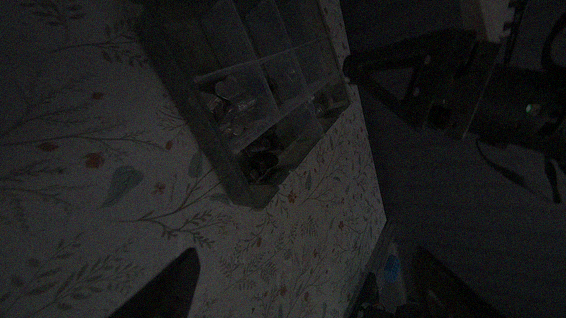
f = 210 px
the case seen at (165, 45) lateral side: left
